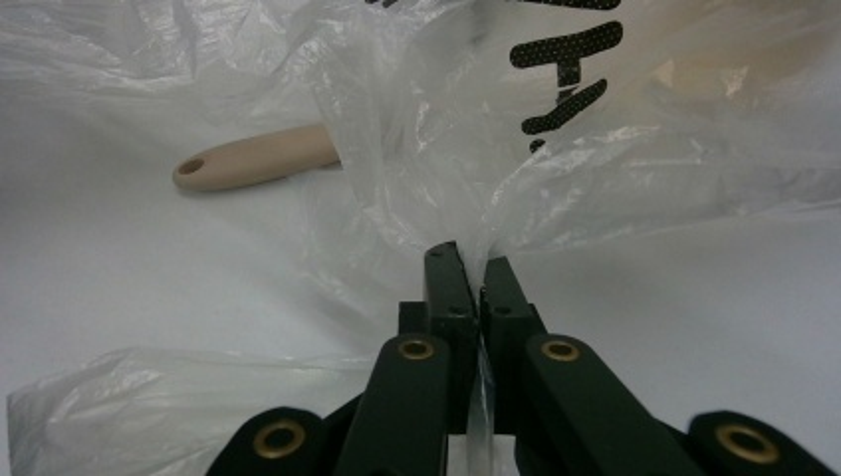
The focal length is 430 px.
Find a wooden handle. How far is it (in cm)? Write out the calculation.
Location: (258, 159)
Edge pixels: (248, 140), (258, 180)
Apparent size = sqrt((258 - 248)^2 + (180 - 140)^2) = 41 px
Real size: about 2.0 cm
Distance from the camera = focal length * real size / apparent size = 430 * 2.0 / 41 = 21.0 cm
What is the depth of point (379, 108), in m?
0.159
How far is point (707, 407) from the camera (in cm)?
15.5
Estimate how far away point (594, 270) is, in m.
0.181
